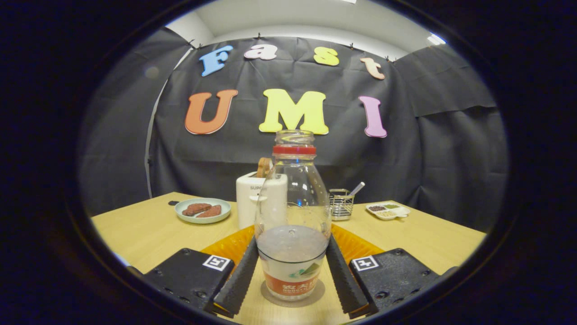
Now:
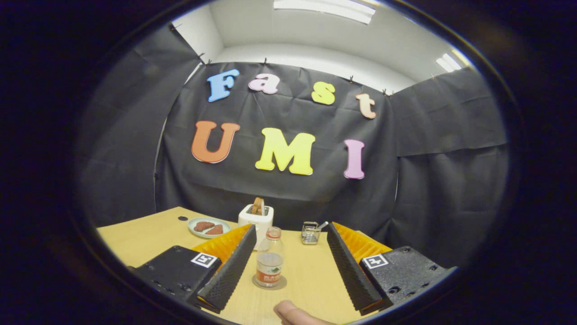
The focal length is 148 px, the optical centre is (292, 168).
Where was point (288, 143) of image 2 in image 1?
[296, 102]
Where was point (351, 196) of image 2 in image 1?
[375, 159]
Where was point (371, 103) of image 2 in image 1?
[377, 65]
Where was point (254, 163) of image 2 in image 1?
[257, 126]
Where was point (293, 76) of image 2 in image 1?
[290, 44]
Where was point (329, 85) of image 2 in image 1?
[331, 49]
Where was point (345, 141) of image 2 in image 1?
[359, 98]
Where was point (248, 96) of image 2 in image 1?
[244, 64]
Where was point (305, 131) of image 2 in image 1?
[313, 89]
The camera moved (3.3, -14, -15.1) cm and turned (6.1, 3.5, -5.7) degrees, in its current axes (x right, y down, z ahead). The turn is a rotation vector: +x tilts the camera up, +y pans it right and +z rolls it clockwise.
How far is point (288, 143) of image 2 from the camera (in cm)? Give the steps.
In image 1: (296, 102)
Lens distortion: too large to triangulate
Estimated depth ≈ 87.5 cm
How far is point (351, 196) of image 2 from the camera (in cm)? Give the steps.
In image 1: (375, 159)
Lens distortion: too large to triangulate
Estimated depth ≈ 87.9 cm
